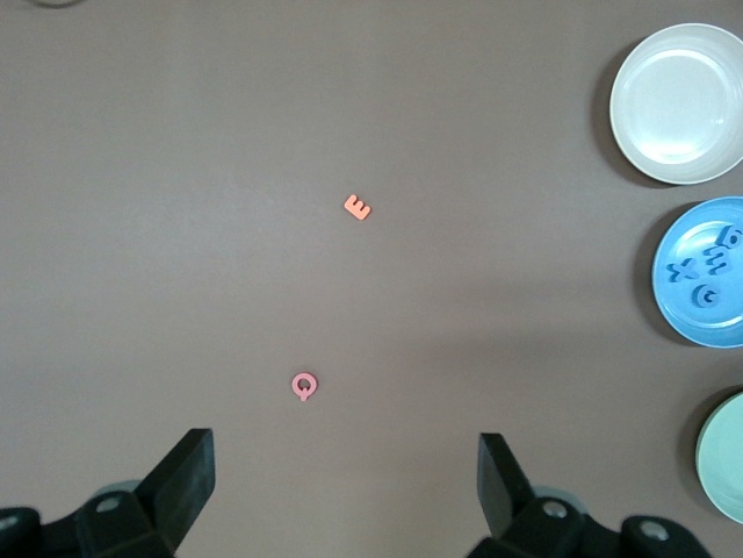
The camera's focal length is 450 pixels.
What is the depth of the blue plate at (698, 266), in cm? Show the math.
Physical size ≈ 18.0 cm
Edges: (697, 206), (697, 342)
Size in pixels = 342 - 206 = 136 px
Distance from the camera = focal length × physical size / size in pixels = 450 × 18.0 / 136 = 59.6 cm
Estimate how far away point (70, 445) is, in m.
0.624
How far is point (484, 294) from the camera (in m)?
0.608
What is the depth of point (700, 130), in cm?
58.7
